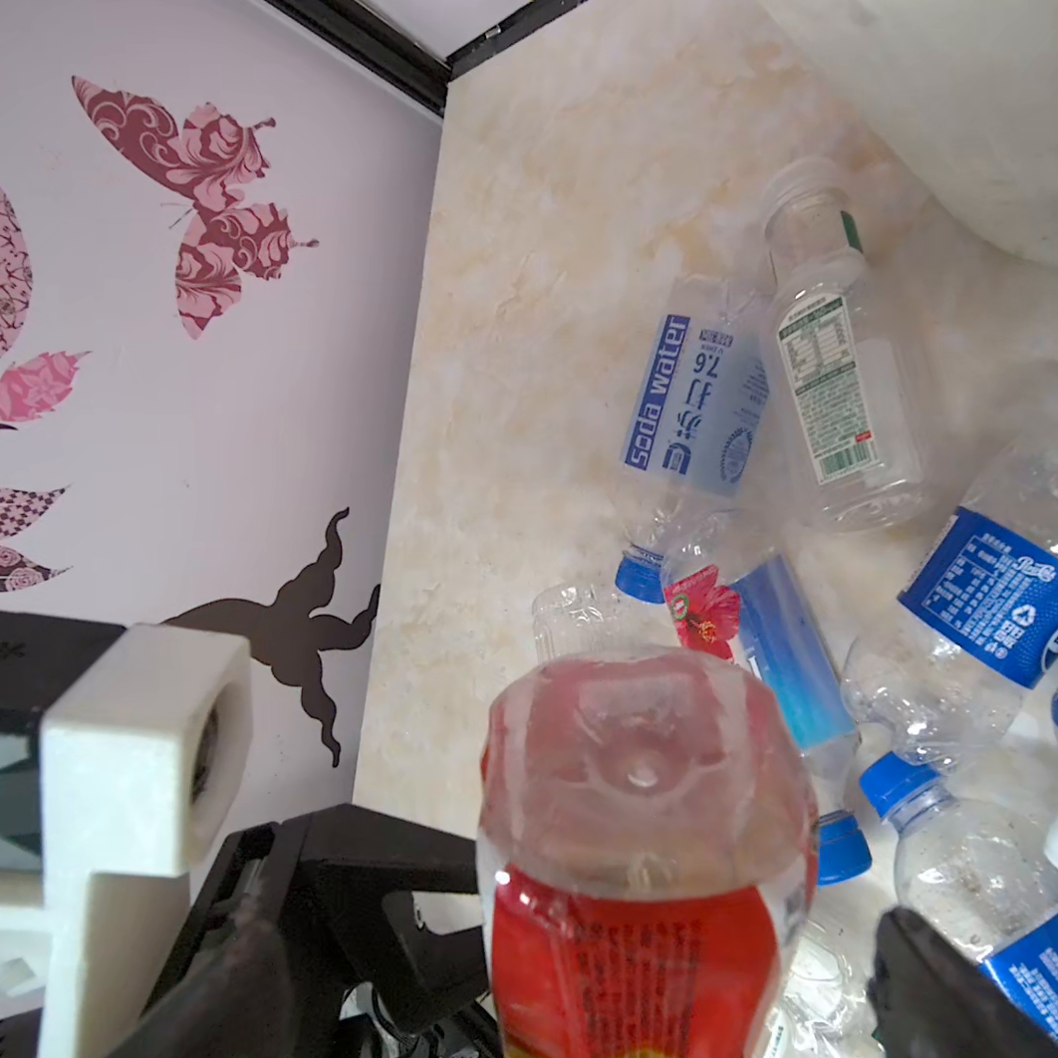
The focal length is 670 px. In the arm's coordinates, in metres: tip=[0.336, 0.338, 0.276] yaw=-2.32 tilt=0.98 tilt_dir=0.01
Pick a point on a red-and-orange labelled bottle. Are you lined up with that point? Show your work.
Red-and-orange labelled bottle: pixel (648, 849)
Spot straight below the gripper: (604, 937)
Error right in the image ≈ 0.004 m
Error up in the image ≈ 0.012 m
Image right, in the arm's axes = (cos(yaw), sin(yaw)) = (cos(-2.32), sin(-2.32)) = (-0.681, -0.732)
Image up, in the arm's axes = (-sin(yaw), cos(yaw)) = (0.732, -0.681)
Move = error right × image right + error up × image up = 0.004 × (-0.681, -0.732) + 0.012 × (0.732, -0.681) = (0.006, -0.011) m
Target = tip + move = (0.336, 0.338) + (0.006, -0.011) = (0.342, 0.327) m
Length of the move = √(0.006² + (-0.011)²) = 0.013 m
Lined up (within 0.02 m)? 0.013 < 0.02, so yes
